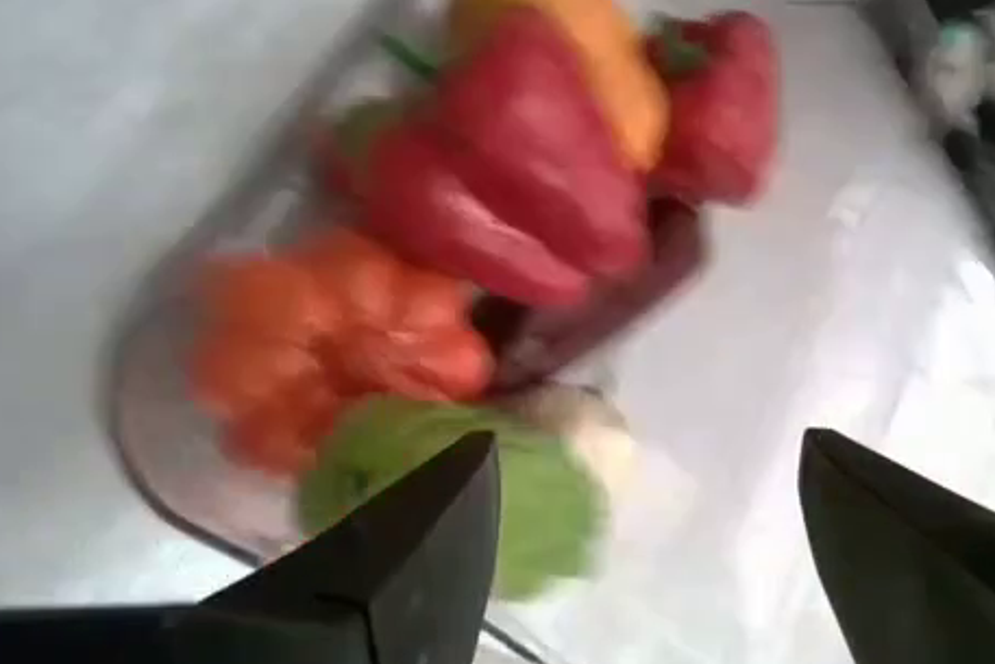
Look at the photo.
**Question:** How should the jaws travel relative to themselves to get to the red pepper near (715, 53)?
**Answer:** right: 1.6 inches, up: 2.6 inches, forward: 8.4 inches

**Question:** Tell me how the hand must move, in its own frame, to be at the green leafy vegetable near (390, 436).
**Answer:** left: 2.3 inches, down: 1.0 inches, forward: 2.3 inches

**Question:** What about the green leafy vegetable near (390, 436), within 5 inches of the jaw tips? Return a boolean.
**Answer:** true

